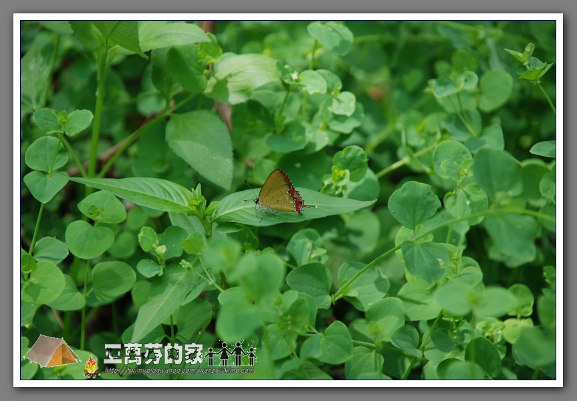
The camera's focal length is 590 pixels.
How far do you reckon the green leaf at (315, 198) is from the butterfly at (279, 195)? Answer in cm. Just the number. 1.5
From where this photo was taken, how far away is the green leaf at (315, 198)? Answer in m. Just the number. 0.237
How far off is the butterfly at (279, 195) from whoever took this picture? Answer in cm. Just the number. 24.2
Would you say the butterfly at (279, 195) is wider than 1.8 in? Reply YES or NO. NO
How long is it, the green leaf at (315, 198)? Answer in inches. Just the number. 2.5
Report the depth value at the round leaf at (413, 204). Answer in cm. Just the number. 23.6
